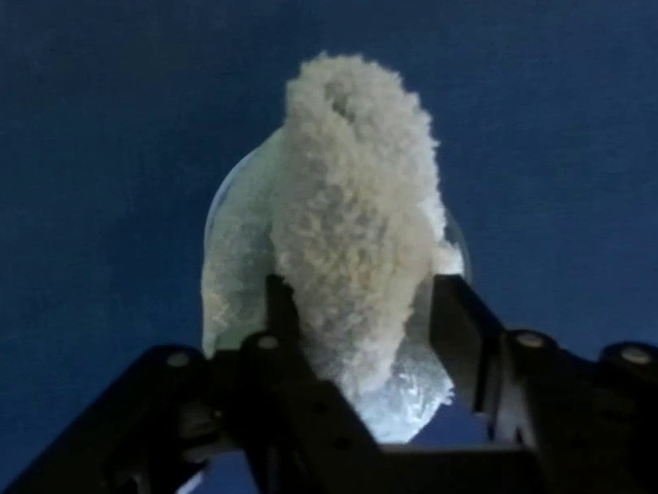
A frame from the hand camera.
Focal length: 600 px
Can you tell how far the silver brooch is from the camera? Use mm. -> not visible
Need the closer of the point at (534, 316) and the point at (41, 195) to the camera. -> the point at (41, 195)
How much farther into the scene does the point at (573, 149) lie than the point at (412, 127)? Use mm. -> 132 mm
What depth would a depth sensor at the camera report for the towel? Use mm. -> 160 mm
